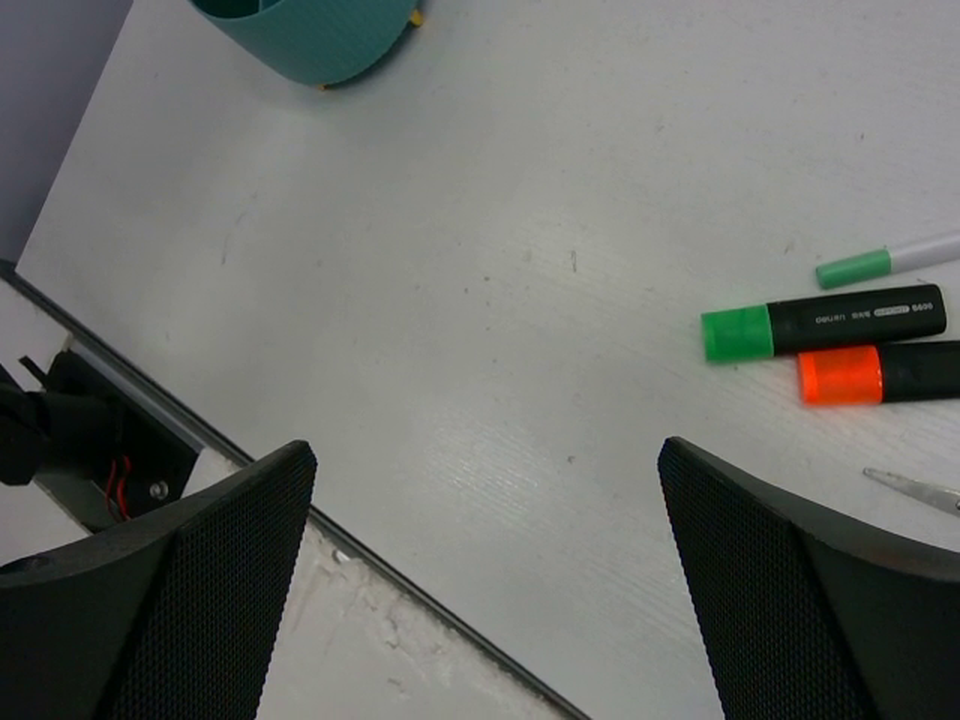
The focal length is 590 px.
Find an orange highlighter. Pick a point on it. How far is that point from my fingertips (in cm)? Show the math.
Where the fingertips would meet: pixel (486, 440), depth ≈ 14.9 cm
Orange highlighter: pixel (882, 372), depth ≈ 26.4 cm
Forward = object depth - fingertip depth = 26.4 - 14.9 = 11.5 cm
Right of the fingertips ≈ 17.8 cm
Down from the fingertips ≈ -1.6 cm
Straight-line distance = √(forward² + right² + down²) = √(11.5² + 17.8² + (-1.6)²) = 21.3 cm
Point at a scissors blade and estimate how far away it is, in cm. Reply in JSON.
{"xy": [909, 488], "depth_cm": 26.6}
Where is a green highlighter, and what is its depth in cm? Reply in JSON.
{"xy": [822, 324], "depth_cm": 27.7}
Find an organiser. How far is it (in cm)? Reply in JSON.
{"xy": [323, 30], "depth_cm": 36.7}
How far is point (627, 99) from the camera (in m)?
0.35
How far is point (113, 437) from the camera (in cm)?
45.5
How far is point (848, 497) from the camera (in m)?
0.28
